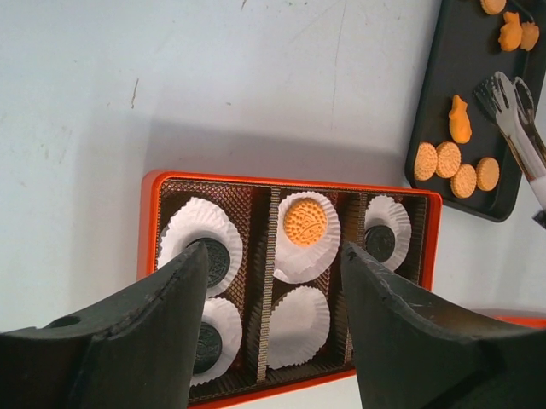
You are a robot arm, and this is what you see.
Question: If tape were laid horizontally from the left edge of the picture, which would it reach using less tape, the round orange cookie at (304, 219) or the black cookie at (218, 256)?
Answer: the black cookie

Question: Suppose the picture is mirrored left-to-right. Is the round orange cookie at (304, 219) then to the right or left of the black cookie at (218, 256)?
Answer: left

Question: Say the black tray at (467, 55) is blown rightward. Does it drift toward the middle or the edge of the image?
Answer: the edge

Question: Using top-left origin pixel coordinates, which of the black cookie at (218, 256) or the dark round cookie at (208, 349) has the minimum vertical coordinate?
Answer: the black cookie

